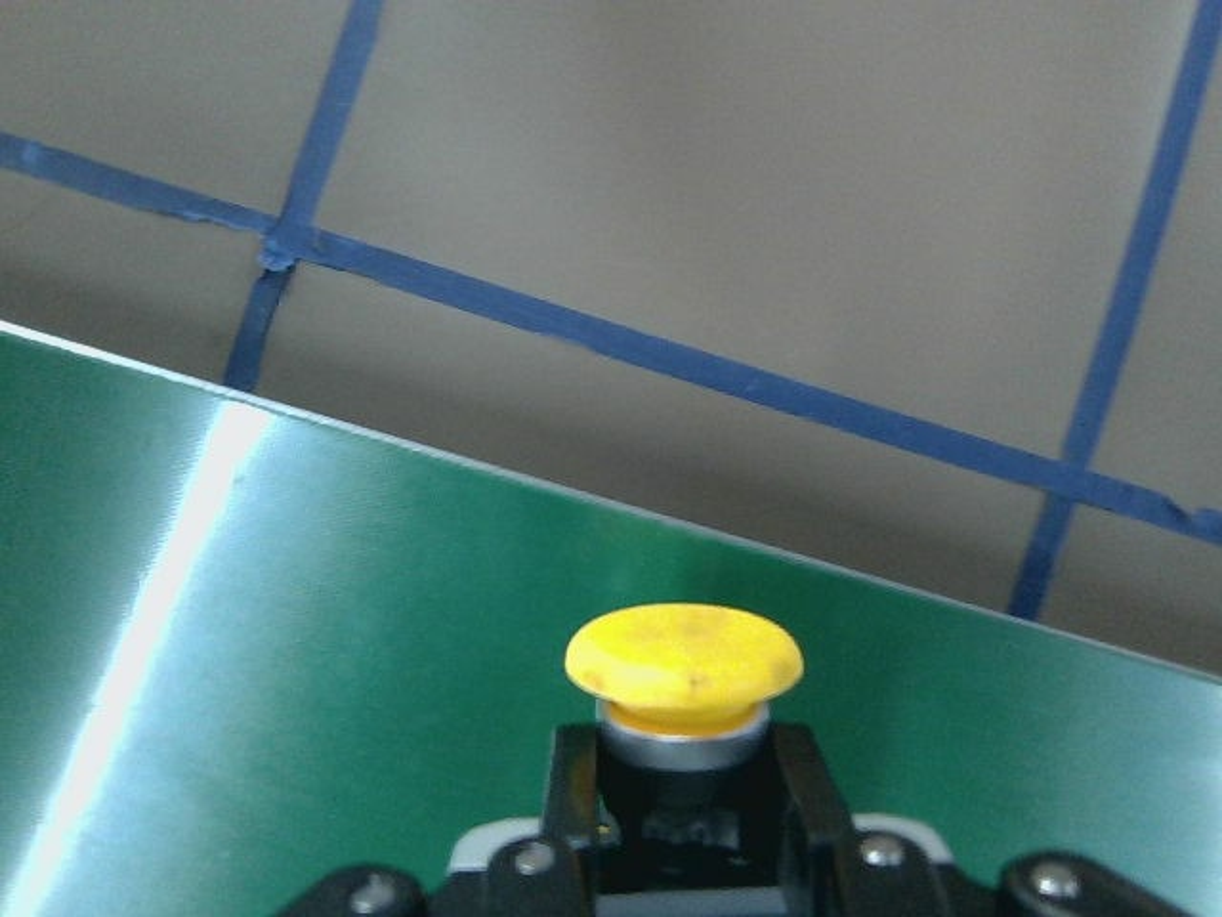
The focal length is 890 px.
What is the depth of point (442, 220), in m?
0.26
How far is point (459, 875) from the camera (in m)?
0.11
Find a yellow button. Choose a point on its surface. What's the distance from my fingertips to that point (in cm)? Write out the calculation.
Where the fingertips would meet: at (680, 778), depth ≈ 16.0 cm
Yellow button: at (676, 669), depth ≈ 14.4 cm
Forward = object depth - fingertip depth = 14.4 - 16.0 = -1.6 cm
Right of the fingertips ≈ -0.2 cm
Down from the fingertips ≈ -2.3 cm
Total distance = √(forward² + right² + down²) = √((-1.6)² + (-0.2)² + (-2.3)²) = 2.8 cm
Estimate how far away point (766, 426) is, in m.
0.27
